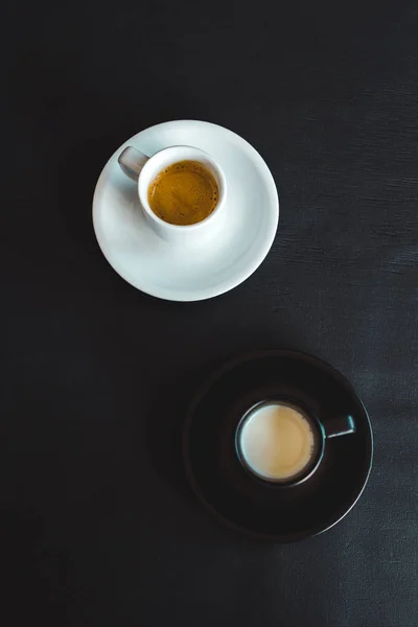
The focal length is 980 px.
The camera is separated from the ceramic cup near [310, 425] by 0.63 m.
